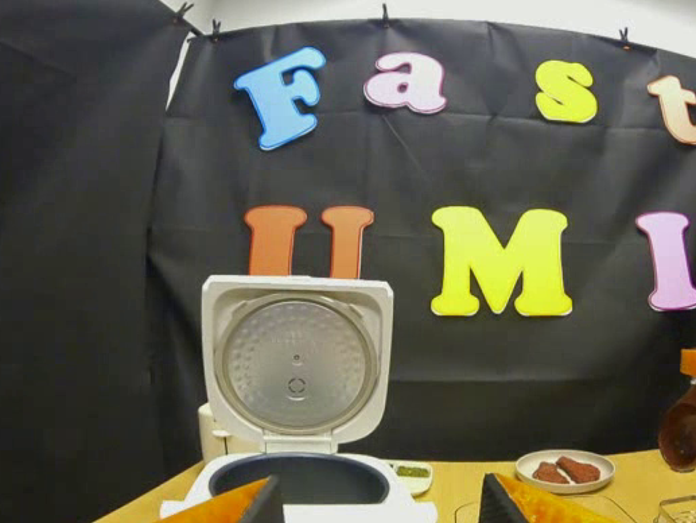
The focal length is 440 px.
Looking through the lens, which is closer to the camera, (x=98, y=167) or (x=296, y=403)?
(x=296, y=403)

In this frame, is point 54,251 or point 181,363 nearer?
point 54,251

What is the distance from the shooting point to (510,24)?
0.985 metres

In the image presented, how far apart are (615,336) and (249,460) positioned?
2.680ft

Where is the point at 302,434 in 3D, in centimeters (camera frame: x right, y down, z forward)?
(-6.2, 24.3, 49.5)

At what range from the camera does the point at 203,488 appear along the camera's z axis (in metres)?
0.348

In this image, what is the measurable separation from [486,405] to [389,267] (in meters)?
0.409

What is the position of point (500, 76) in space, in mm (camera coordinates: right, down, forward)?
(379, -559, 975)

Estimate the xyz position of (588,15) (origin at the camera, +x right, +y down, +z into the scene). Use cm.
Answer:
(73.3, -93.1, 100.4)

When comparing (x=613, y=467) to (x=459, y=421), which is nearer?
(x=613, y=467)

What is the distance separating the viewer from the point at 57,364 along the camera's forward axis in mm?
705

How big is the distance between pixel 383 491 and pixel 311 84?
3.464 ft

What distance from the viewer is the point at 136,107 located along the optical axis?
0.929 metres

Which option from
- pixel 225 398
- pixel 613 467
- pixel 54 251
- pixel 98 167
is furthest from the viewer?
pixel 98 167

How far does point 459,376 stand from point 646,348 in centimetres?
45.8

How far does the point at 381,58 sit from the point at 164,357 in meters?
1.034

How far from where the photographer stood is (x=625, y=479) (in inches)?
20.96

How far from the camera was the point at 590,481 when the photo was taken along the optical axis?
51.7 centimetres

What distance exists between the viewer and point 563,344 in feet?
2.768

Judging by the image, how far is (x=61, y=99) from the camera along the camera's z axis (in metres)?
0.717

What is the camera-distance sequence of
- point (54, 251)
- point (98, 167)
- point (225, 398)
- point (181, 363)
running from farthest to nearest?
point (181, 363), point (98, 167), point (54, 251), point (225, 398)

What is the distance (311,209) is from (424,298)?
35.1cm

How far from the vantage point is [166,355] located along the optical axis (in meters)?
0.971
